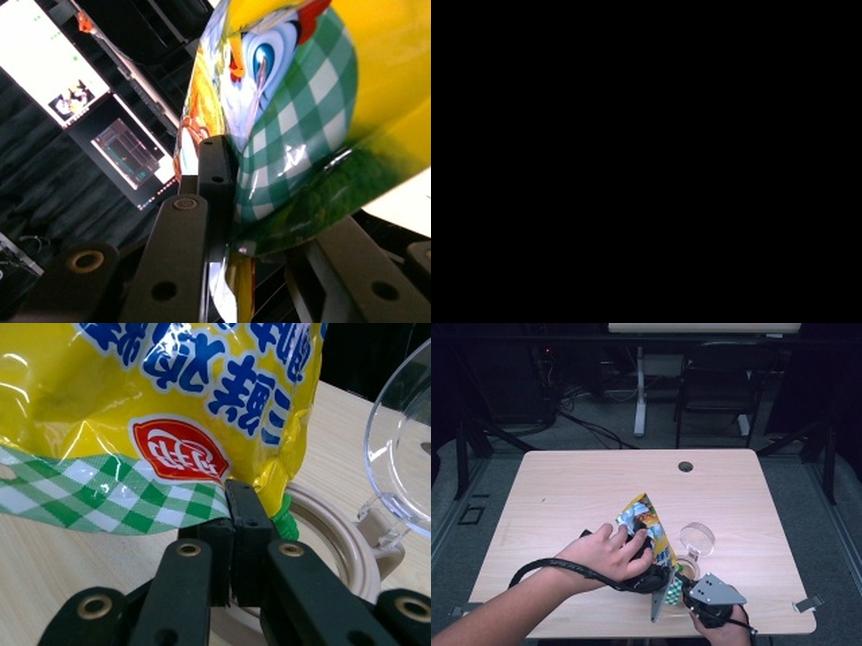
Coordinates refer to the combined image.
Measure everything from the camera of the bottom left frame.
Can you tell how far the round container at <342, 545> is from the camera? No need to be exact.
~13 cm.

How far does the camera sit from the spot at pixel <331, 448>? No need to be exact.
~38 cm.

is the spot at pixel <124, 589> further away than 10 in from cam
No.

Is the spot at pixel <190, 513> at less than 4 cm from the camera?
No.

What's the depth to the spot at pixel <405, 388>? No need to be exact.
~13 cm.

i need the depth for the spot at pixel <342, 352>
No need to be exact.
~179 cm.

